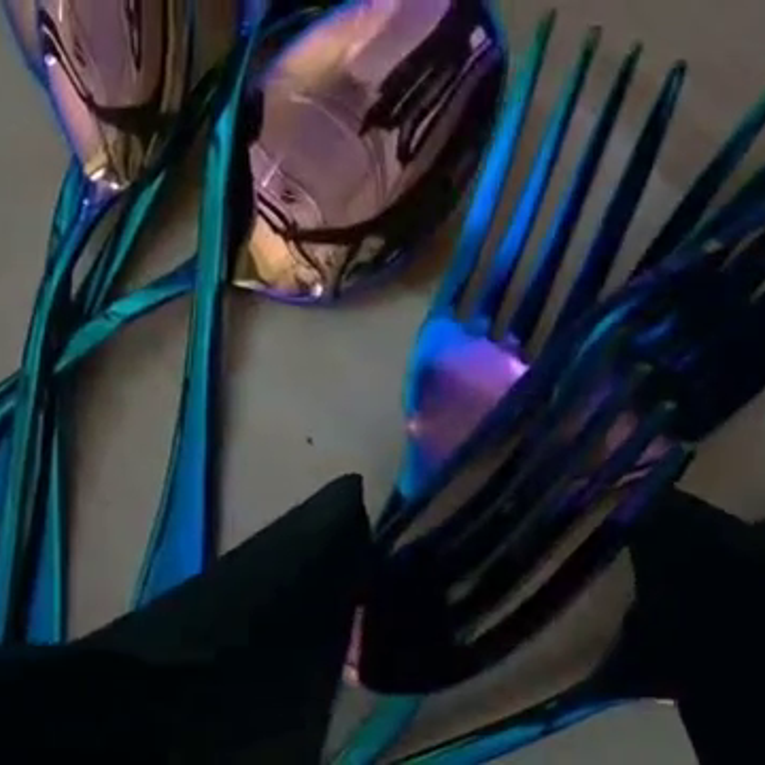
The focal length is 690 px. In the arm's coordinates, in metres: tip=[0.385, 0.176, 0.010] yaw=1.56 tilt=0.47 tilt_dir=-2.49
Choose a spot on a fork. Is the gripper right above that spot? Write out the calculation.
Fork: at (632, 404)
Going straight down, the gripper lands at: (489, 502)
Error right in the picture ≈ 0.021 m
Error up in the picture ≈ 0.016 m
Picture right, in the arm's axes = (cos(yaw), sin(yaw)) = (cos(1.56), sin(1.56)) = (0.011, 1.000)
Picture up, in the arm's axes = (-sin(yaw), cos(yaw)) = (-1.000, 0.011)
Move = error right × picture right + error up × picture up = 0.021 × (0.011, 1.000) + 0.016 × (-1.000, 0.011) = (-0.016, 0.021) m
Target = tip + move = (0.385, 0.176) + (-0.016, 0.021) = (0.369, 0.197) m
Distance to move = √((-0.016)² + 0.021²) = 0.026 m
Lined up (within 0.02 m)? 0.026 ≥ 0.02, so no
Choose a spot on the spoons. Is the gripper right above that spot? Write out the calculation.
Spoons: at (358, 128)
Going straight down, the gripper lands at: (489, 502)
Error right in the picture ≈ -0.022 m
Error up in the picture ≈ 0.060 m
Picture right, in the arm's axes = (cos(yaw), sin(yaw)) = (cos(1.56), sin(1.56)) = (0.011, 1.000)
Picture up, in the arm's axes = (-sin(yaw), cos(yaw)) = (-1.000, 0.011)
Move = error right × picture right + error up × picture up = -0.022 × (0.011, 1.000) + 0.060 × (-1.000, 0.011) = (-0.060, -0.021) m
Target = tip + move = (0.385, 0.176) + (-0.060, -0.021) = (0.325, 0.155) m
Distance to move = √((-0.060)² + (-0.021)²) = 0.064 m
Lined up (within 0.02 m)? 0.064 ≥ 0.02, so no
